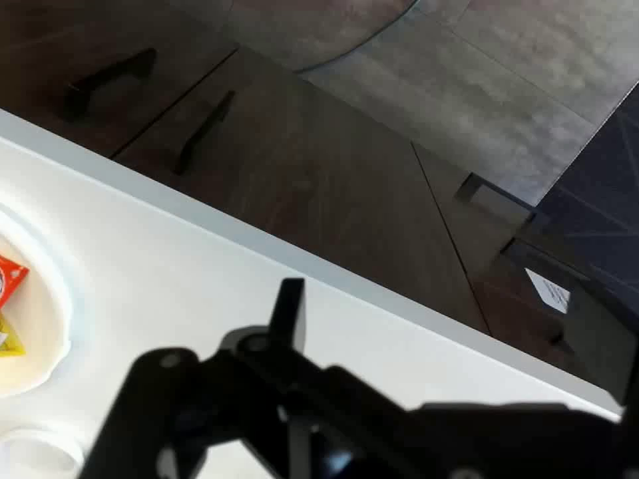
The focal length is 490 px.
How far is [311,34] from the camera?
111.6 cm

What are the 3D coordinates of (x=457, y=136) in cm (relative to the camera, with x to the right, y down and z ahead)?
(34.9, -26.2, 121.8)

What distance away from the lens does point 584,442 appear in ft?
0.277

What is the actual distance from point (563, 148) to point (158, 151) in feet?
3.555

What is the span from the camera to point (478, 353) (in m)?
0.450

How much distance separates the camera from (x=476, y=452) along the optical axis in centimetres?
7.6

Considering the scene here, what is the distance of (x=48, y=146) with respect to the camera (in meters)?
0.373

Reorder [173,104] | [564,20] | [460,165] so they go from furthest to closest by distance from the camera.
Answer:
[460,165] > [564,20] > [173,104]

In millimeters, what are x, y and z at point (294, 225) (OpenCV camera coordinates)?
(-26, -15, 515)

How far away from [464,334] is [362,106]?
83.9cm

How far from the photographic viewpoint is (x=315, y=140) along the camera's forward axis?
787mm

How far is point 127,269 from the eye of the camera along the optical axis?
411 millimetres

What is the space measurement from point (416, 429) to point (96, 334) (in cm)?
43.1

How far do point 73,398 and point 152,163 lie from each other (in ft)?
0.791

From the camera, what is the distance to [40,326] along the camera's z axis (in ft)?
1.417

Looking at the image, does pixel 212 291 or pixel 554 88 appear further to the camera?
pixel 554 88

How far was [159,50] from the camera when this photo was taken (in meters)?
0.751

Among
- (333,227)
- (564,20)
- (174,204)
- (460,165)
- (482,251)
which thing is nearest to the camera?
(174,204)

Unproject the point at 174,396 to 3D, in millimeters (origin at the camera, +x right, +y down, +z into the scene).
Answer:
(-29, 31, 98)

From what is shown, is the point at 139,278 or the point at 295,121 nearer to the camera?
the point at 139,278

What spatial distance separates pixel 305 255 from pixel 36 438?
334 millimetres

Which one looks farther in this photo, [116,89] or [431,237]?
[431,237]

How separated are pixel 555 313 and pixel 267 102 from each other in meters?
0.554
